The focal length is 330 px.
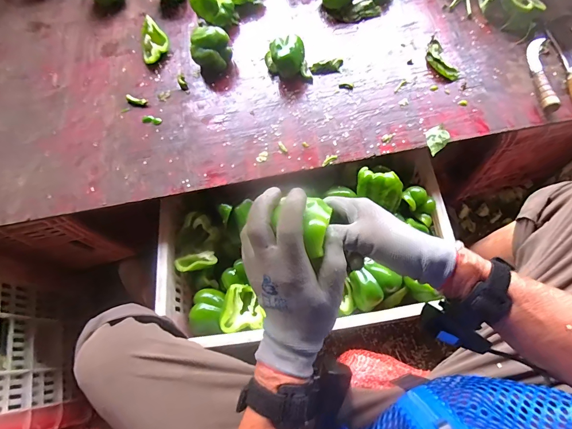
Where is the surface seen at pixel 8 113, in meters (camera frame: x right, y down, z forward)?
(-0.523, -0.192, 0.693)

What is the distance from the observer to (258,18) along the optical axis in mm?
726

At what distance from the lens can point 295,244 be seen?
0.283 metres

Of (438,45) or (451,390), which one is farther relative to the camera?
(438,45)

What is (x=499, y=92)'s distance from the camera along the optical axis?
567 millimetres

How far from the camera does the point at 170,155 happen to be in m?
0.613

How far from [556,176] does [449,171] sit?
0.246 meters

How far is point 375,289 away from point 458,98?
376 mm

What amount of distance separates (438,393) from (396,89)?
519mm

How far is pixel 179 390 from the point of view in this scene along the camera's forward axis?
1.309ft

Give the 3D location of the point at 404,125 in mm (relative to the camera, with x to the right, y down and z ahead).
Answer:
(210, -157, 567)

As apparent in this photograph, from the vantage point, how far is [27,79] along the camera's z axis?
72.2 centimetres

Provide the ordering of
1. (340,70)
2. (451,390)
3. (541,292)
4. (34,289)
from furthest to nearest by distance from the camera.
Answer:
(34,289)
(340,70)
(541,292)
(451,390)

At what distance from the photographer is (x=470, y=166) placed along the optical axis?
2.727ft

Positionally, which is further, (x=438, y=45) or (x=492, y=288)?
(x=438, y=45)

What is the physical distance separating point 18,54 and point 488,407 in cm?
99.8

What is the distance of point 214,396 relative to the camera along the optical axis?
398mm

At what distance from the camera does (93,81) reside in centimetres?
70.1

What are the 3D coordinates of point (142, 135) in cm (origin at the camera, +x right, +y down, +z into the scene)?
(-25.6, -14.4, 63.6)

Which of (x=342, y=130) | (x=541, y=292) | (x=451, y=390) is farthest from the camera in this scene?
(x=342, y=130)

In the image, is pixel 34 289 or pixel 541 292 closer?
pixel 541 292

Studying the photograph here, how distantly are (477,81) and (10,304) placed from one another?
3.188ft

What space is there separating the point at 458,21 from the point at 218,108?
1.671 feet
